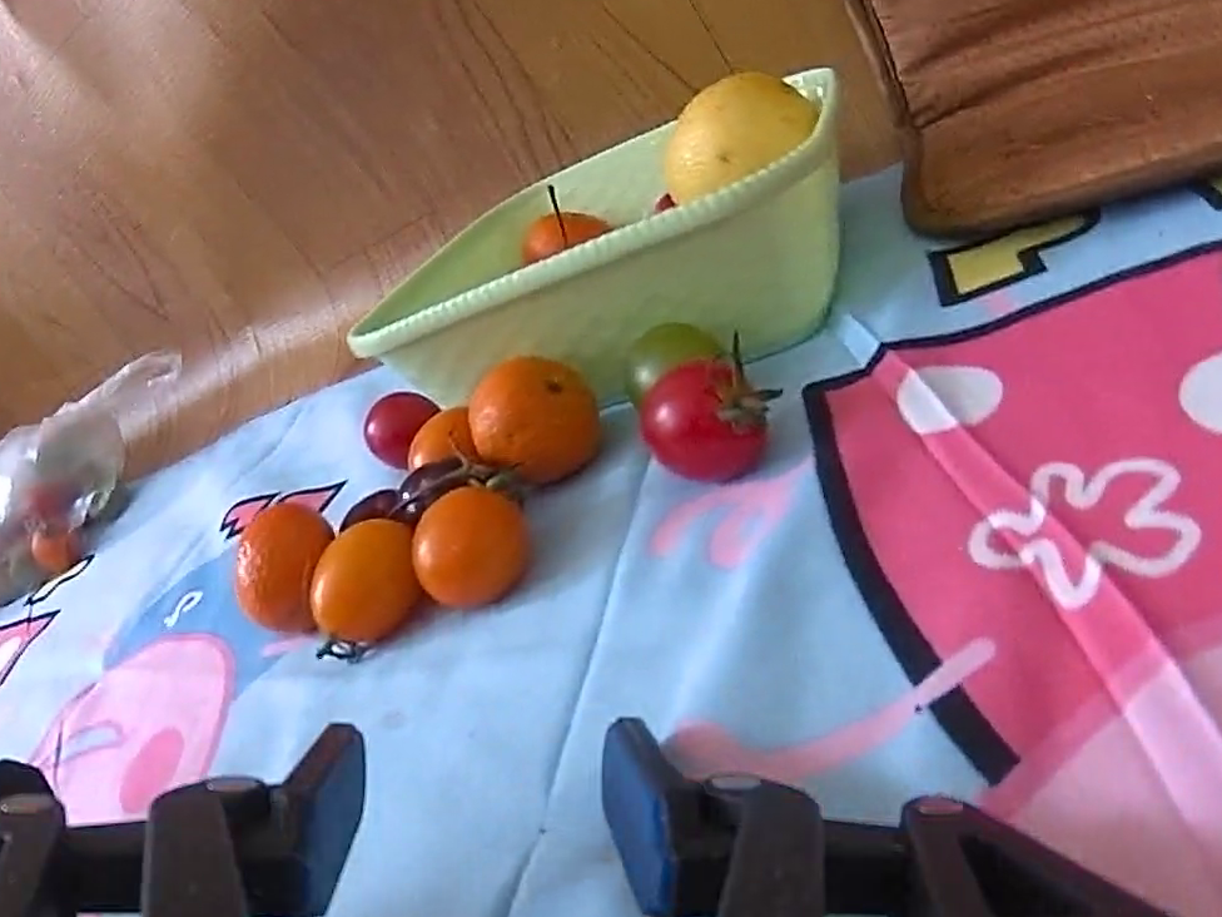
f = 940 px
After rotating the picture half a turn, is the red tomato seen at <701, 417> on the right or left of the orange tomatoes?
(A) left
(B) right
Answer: A
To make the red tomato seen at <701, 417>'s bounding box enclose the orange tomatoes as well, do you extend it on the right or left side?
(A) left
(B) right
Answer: A
